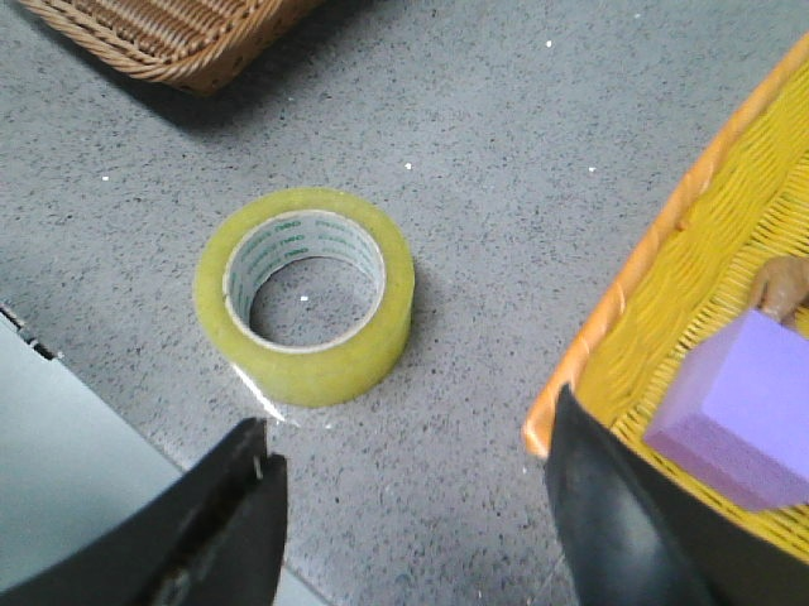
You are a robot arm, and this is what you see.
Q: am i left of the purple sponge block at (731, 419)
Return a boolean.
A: True
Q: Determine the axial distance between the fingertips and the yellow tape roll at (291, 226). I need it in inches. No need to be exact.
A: 9 inches
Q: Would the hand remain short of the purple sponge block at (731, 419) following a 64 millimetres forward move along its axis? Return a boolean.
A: True
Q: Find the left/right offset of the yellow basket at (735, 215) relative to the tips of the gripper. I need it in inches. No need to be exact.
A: 7 inches to the right
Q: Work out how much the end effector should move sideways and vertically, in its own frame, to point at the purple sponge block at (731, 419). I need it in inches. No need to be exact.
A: 5 inches to the right, 3 inches down
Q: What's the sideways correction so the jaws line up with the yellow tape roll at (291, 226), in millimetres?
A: 65 millimetres to the left
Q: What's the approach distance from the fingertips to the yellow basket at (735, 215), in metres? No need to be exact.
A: 0.25 metres
